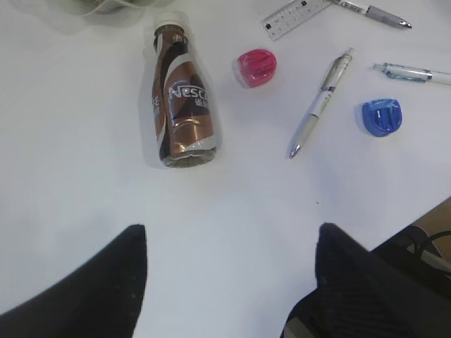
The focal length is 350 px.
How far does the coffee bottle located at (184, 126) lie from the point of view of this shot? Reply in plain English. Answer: That's 0.329 meters.
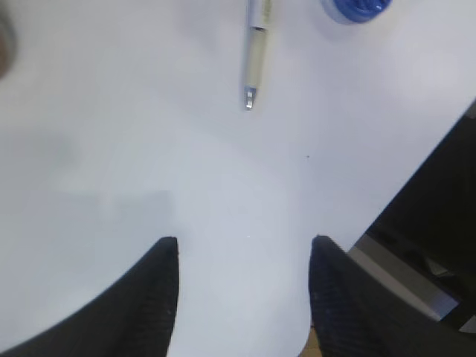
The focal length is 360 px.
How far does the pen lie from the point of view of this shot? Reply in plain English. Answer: That's 0.259 meters.
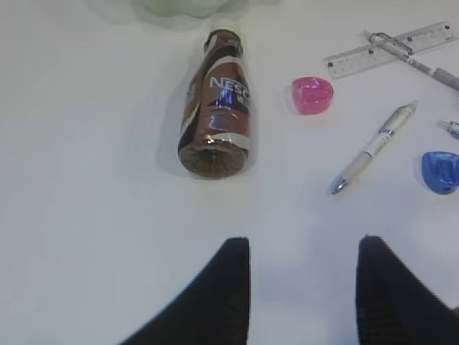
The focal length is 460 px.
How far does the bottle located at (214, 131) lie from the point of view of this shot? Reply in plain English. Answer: That's 0.368 meters.
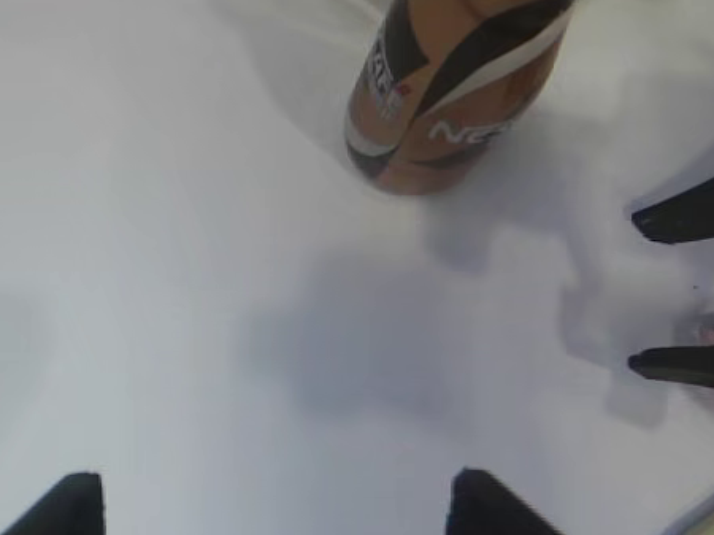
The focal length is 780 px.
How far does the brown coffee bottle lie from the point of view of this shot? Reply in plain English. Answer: That's 0.231 meters.
